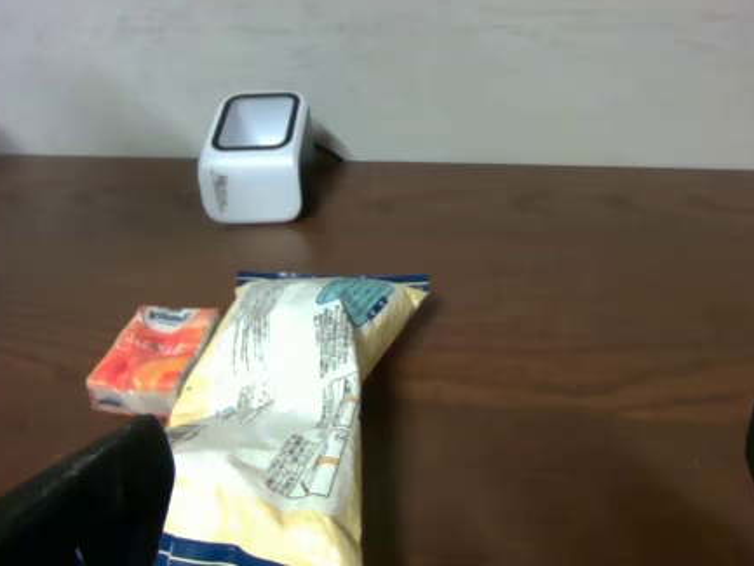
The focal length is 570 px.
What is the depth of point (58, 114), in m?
0.618
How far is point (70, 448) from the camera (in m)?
0.297
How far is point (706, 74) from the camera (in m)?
0.530
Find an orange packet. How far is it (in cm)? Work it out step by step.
Location: (155, 350)
Opposite edges: (119, 411), (174, 308)
Span in the image = sqrt((174 - 119)**2 + (411 - 308)**2) = 117 px
Physical span ~ 7.0 cm
Distance from the camera = focal length * physical span / span in the image = 570 * 7.0 / 117 = 34.1 cm
